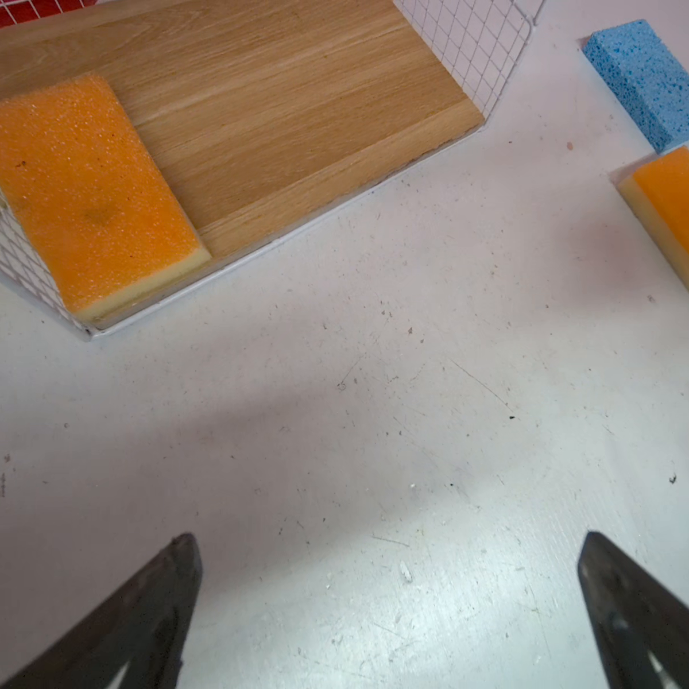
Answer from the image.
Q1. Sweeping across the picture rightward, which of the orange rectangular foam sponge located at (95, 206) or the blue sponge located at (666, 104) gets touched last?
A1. the blue sponge

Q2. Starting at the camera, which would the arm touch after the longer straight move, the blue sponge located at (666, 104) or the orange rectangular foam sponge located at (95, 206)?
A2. the blue sponge

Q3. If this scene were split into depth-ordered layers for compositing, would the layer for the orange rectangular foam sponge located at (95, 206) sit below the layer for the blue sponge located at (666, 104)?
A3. no

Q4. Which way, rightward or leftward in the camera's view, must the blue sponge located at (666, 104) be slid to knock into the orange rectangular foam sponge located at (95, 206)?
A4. leftward

